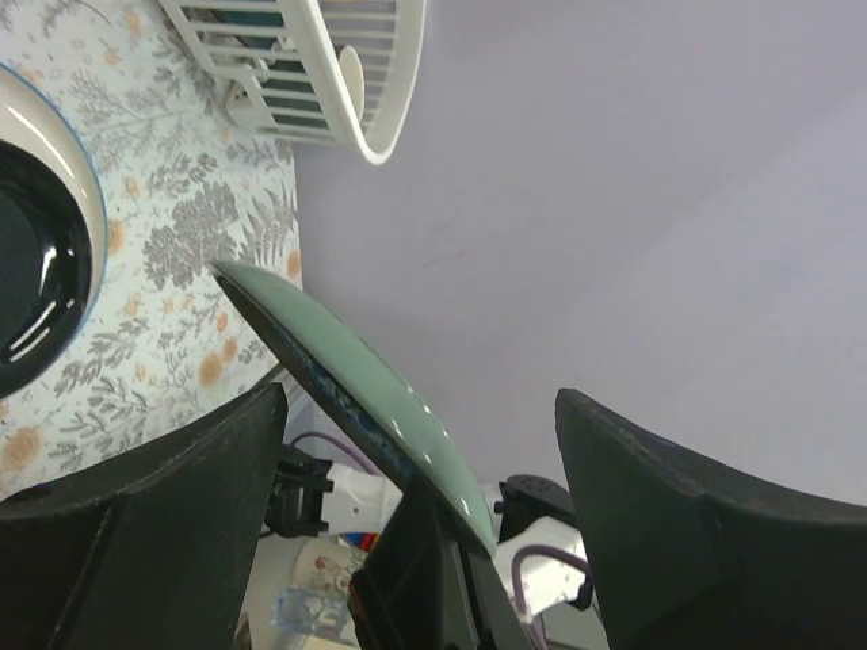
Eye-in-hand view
Prompt: I need to center on the basket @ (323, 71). Shift left or right?
Response: left

